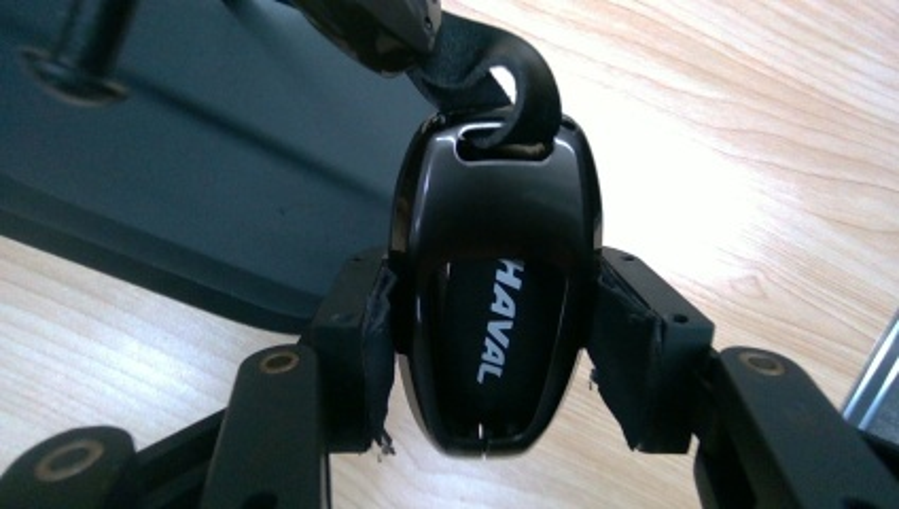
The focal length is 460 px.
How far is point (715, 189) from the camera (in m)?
0.234
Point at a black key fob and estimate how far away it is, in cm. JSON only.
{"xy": [497, 208], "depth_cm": 9.0}
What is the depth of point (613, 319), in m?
0.087
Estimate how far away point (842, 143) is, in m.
0.234
